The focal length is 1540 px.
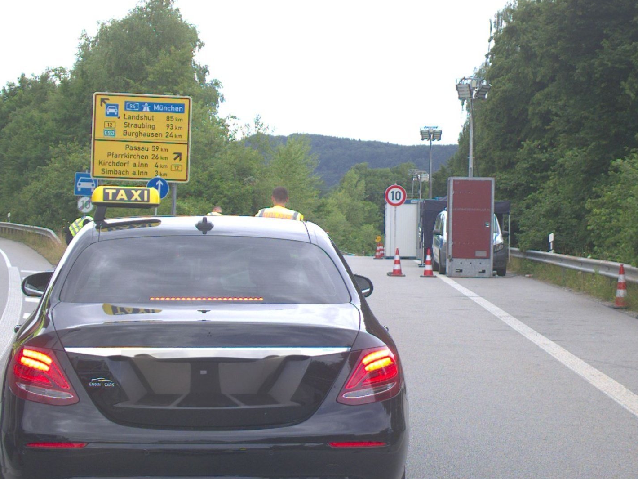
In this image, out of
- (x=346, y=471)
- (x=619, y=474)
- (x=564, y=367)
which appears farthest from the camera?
(x=564, y=367)

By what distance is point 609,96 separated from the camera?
141 ft

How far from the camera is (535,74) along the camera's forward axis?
5954cm

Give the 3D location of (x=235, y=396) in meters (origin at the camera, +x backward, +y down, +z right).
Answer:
(-6.27, 0.64, -0.34)

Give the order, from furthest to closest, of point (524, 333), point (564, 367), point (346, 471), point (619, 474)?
point (524, 333), point (564, 367), point (619, 474), point (346, 471)

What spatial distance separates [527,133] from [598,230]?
17030 mm

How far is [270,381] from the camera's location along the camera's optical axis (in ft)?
20.8

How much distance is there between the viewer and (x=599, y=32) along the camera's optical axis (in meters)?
43.4

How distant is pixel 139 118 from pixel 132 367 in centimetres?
4637

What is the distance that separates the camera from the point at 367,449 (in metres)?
6.18

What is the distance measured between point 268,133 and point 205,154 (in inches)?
667

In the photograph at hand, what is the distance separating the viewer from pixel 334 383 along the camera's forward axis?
613 centimetres

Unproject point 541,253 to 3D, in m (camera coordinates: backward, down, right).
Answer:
(-46.92, 0.44, 6.76)

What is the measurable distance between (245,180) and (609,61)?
2253cm

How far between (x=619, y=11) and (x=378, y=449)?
123ft

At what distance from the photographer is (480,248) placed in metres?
41.6

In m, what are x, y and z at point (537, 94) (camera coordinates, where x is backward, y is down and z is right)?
(-60.16, -5.62, 8.54)

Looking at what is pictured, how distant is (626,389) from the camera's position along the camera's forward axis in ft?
44.7

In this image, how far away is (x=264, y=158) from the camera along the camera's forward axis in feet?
209

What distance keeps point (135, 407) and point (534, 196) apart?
53.5 m

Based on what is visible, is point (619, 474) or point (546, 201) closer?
point (619, 474)

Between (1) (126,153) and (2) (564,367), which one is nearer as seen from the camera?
(2) (564,367)
